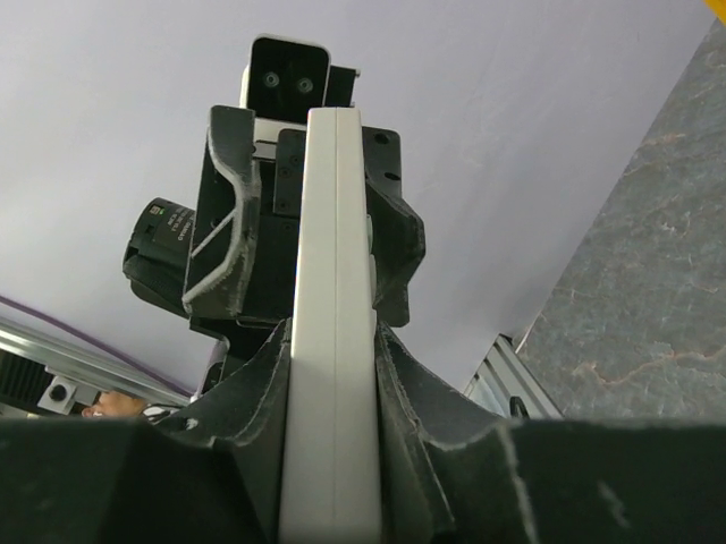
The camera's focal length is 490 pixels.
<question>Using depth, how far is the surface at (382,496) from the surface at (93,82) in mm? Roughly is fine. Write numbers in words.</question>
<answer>Six hundred eighty-six millimetres.</answer>
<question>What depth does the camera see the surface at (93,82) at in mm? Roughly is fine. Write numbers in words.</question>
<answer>Six hundred nine millimetres.</answer>
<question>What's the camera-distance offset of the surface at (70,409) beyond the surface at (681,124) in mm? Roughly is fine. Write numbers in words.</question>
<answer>One hundred thirty-four millimetres.</answer>
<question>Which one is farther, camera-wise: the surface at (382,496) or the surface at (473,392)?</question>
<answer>The surface at (473,392).</answer>
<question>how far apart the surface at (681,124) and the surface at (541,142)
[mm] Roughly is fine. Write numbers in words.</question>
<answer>One hundred fifty-six millimetres.</answer>
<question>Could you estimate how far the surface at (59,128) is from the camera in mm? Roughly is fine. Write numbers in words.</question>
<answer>Six hundred twenty-five millimetres.</answer>
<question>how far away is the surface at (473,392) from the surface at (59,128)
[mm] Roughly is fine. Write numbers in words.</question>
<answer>Six hundred ninety-three millimetres.</answer>
